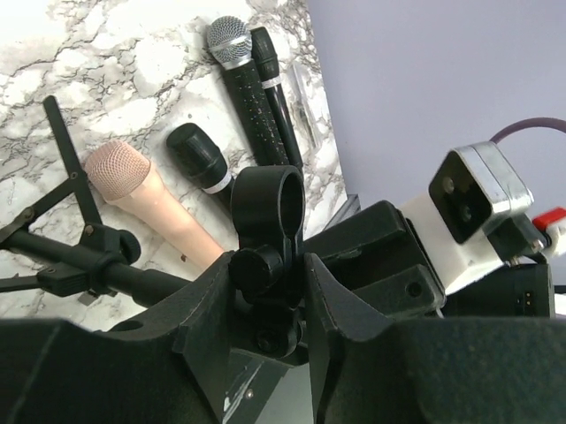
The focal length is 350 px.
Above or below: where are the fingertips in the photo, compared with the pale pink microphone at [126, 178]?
Below

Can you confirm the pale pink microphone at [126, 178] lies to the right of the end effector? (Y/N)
N

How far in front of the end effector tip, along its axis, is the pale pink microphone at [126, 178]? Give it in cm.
Around 11.4 centimeters

